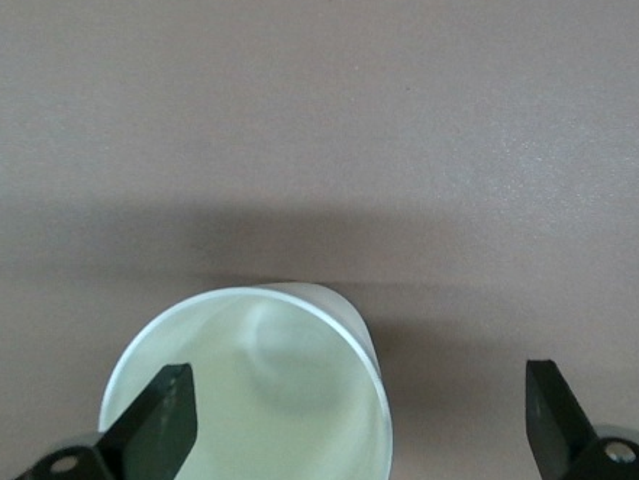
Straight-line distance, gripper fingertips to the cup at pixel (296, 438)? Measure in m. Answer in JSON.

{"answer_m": 0.065}

